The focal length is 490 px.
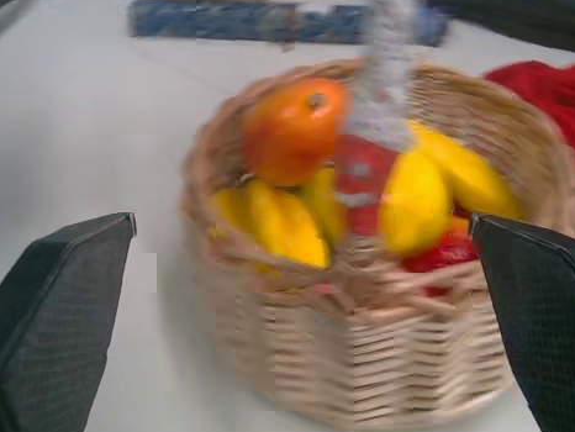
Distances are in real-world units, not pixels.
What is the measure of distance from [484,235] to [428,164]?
0.162m

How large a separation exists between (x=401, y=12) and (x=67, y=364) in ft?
0.363

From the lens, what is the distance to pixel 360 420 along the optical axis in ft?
0.764

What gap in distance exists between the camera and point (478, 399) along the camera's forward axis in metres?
0.233

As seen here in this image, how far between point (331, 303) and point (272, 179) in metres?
0.106

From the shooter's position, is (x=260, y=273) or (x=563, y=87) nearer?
(x=260, y=273)

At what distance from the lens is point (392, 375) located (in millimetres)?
207

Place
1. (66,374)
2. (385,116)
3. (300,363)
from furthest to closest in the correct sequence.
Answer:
(300,363) → (385,116) → (66,374)

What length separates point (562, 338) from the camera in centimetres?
7.2

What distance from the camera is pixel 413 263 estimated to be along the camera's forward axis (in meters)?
0.240

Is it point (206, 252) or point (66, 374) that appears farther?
point (206, 252)

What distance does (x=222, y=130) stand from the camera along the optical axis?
27.3 centimetres

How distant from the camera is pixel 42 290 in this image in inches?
2.48

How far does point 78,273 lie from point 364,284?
0.116m

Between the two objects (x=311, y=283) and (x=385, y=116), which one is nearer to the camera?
(x=385, y=116)

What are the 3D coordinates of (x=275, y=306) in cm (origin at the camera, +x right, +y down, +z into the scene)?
(-0.5, 3.6, 19.7)

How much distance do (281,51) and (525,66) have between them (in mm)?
264

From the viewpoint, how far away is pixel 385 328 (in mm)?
185

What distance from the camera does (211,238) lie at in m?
0.209

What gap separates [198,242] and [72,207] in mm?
185

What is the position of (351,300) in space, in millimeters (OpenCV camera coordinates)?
(23, 30, 176)

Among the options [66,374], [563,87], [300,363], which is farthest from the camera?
[563,87]

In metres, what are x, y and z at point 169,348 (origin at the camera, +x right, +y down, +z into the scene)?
(-0.067, 0.075, 0.275)
